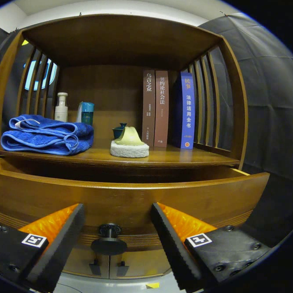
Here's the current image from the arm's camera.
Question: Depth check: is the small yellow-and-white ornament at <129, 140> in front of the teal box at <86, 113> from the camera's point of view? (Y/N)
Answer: Y

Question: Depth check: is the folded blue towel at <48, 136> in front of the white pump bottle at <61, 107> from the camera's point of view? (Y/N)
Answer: Y

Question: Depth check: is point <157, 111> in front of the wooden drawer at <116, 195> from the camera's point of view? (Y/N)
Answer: N

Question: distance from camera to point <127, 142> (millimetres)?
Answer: I'd say 251 millimetres.

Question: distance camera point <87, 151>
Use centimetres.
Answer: Depth: 27.2 centimetres.

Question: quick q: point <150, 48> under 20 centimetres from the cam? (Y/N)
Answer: N

